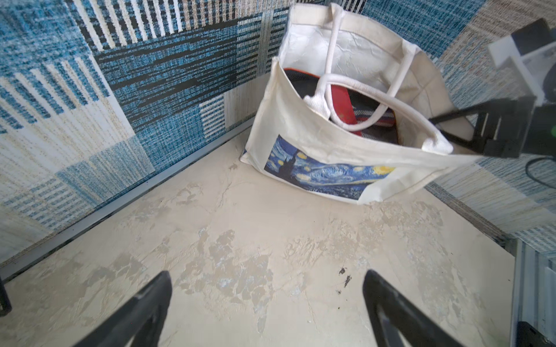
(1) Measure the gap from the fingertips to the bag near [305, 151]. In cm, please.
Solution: 25.7
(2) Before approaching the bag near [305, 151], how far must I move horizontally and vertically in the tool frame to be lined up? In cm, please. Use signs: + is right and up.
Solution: (6.3, -3.7)
